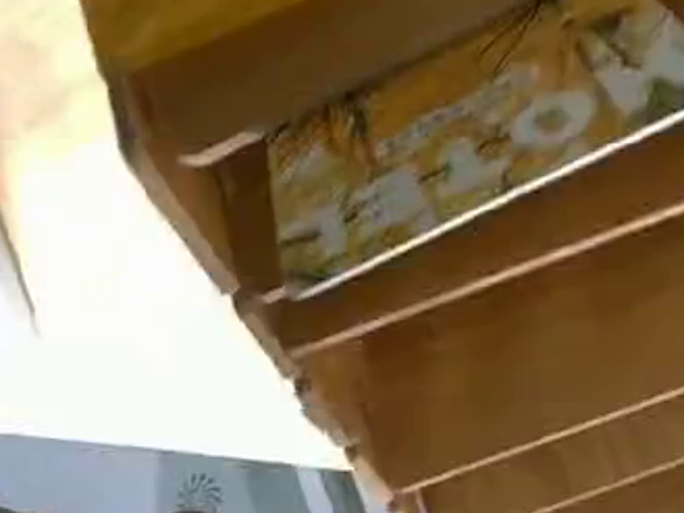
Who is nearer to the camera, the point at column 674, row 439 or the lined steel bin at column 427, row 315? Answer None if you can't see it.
None

